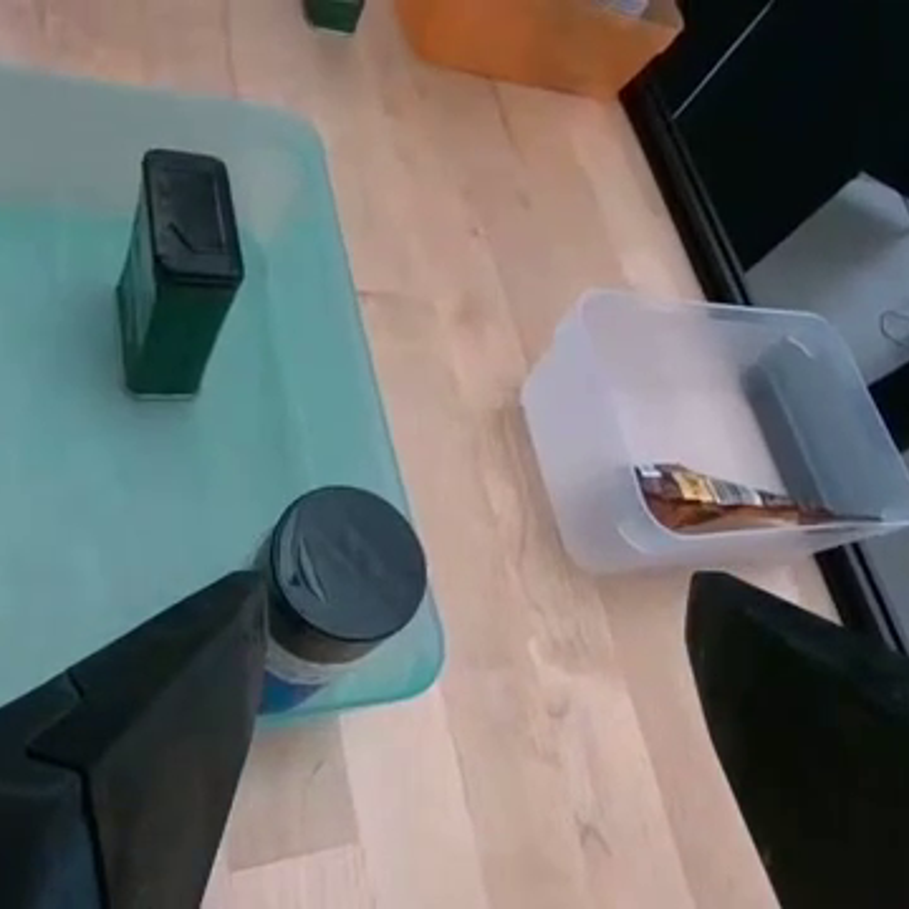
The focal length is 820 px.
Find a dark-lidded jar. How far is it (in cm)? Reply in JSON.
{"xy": [339, 559], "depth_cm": 21.5}
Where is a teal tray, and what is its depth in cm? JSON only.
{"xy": [16, 506], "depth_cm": 29.9}
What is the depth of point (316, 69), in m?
0.482
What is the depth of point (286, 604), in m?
0.206
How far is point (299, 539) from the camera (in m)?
0.213
